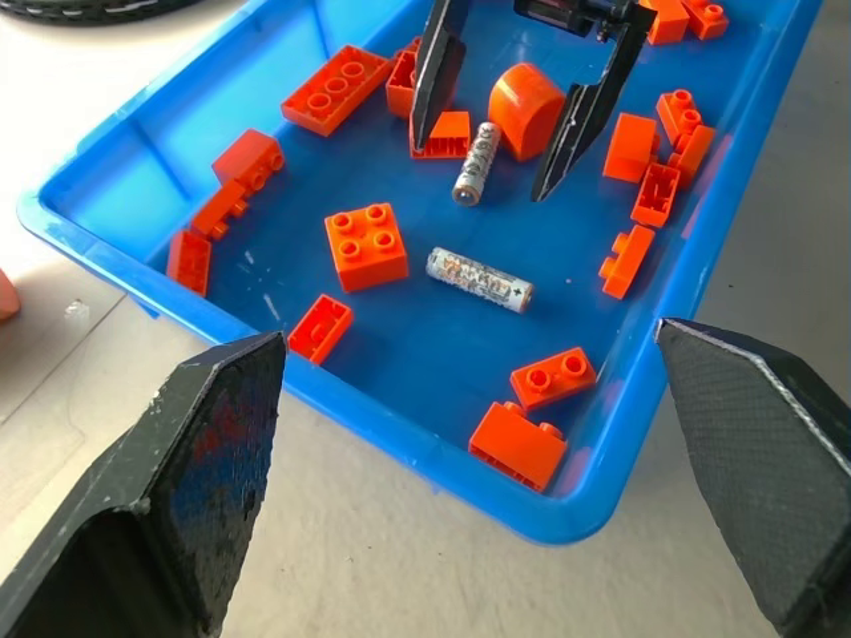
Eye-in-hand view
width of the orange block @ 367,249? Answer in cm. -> 3.0
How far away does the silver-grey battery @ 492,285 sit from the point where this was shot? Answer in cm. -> 21.6
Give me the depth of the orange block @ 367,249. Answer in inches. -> 8.7
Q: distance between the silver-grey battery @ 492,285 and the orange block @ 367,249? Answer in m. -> 0.054
